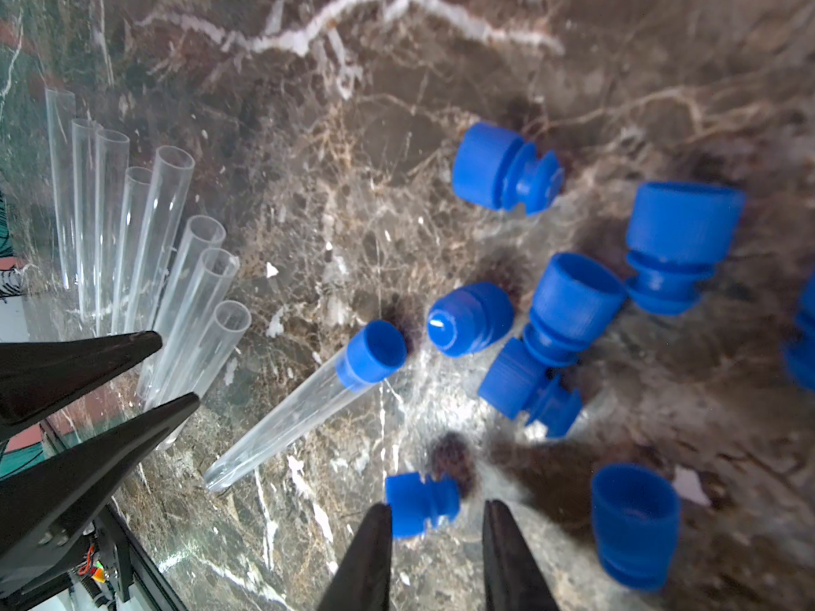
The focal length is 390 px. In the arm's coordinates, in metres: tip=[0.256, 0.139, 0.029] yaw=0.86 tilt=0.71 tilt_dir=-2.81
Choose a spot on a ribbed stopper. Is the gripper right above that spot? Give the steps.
Ribbed stopper: at (421, 504)
Where the gripper would land: (475, 481)
Gap right in the picture ~ -0.011 m
Gap up in the picture ~ -0.004 m
Picture right, in the arm's axes = (cos(yaw), sin(yaw)) = (cos(0.86), sin(0.86)) = (0.652, 0.758)
Picture up, in the arm's axes = (-sin(yaw), cos(yaw)) = (-0.758, 0.652)
Move = gap right * picture right + gap up * picture up = -0.011 * (0.652, 0.758) + (-0.004) * (-0.758, 0.652) = (-0.004, -0.011) m
Goal = tip + move = (0.256, 0.139) + (-0.004, -0.011) = (0.252, 0.128) m
Length of the move = sqrt((-0.004)**2 + (-0.011)**2) = 0.012 m
Lined up (within 0.02 m)? 0.012 < 0.02, so yes
